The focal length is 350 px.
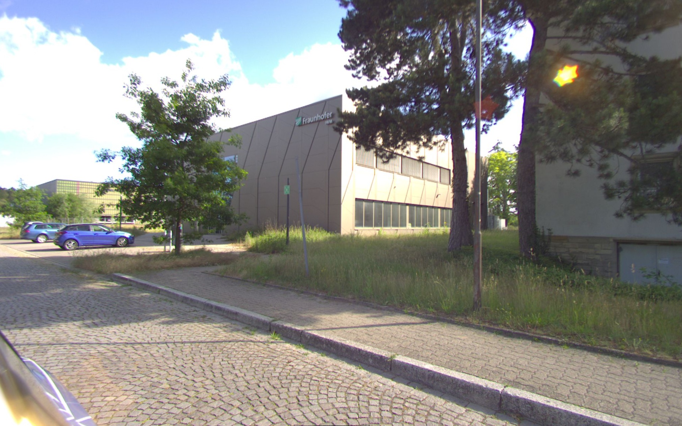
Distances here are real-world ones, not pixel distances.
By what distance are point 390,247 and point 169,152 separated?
11.0m

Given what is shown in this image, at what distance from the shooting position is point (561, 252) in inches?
615

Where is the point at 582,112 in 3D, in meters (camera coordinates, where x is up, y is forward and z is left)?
(1.95, 7.17, -4.99)

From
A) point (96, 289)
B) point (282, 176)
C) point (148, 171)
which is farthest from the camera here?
point (282, 176)

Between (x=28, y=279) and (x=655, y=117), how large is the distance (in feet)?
49.8

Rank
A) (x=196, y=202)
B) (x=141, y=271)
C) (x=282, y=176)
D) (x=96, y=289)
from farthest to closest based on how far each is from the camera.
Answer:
1. (x=282, y=176)
2. (x=196, y=202)
3. (x=141, y=271)
4. (x=96, y=289)

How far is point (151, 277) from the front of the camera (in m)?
9.36

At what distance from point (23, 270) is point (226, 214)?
6519mm

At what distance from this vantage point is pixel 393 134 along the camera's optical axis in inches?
414

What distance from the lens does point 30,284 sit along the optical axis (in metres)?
8.59

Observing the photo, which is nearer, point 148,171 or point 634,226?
point 148,171

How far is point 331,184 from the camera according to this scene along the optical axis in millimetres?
24787

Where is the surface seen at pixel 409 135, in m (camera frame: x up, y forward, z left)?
(2.19, 10.48, -2.19)

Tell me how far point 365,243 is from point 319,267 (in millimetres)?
10939

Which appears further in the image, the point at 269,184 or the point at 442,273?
the point at 269,184

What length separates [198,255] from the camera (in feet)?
44.0

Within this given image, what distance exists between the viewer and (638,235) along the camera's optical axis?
1394 centimetres

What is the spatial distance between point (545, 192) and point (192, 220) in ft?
49.5

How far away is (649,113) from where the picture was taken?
6908 mm

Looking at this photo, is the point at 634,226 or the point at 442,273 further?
the point at 634,226

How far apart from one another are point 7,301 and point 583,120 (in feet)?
38.3

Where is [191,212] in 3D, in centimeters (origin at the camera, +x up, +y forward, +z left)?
(-3, 1451, 589)

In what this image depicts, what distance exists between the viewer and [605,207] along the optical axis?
14.6 m
